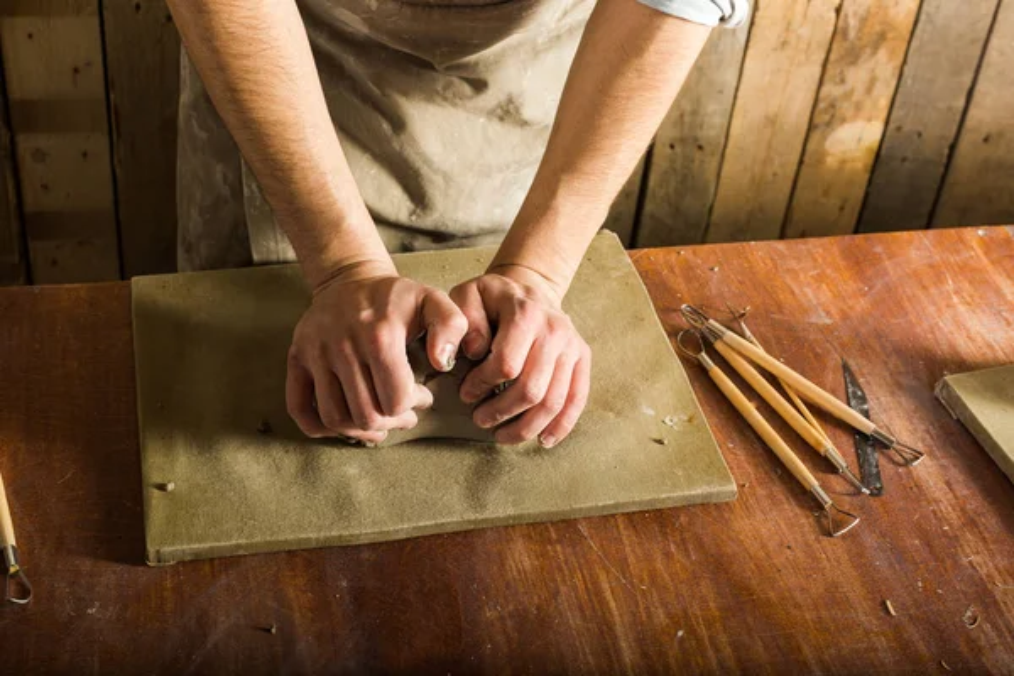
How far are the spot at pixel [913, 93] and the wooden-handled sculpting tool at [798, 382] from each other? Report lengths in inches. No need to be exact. 26 inches
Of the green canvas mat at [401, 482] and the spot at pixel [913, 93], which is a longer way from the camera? the spot at pixel [913, 93]
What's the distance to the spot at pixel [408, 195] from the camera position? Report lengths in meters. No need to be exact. 1.38 meters
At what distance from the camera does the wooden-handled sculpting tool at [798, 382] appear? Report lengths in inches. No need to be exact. 49 inches
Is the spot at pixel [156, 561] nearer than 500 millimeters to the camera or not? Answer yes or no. no
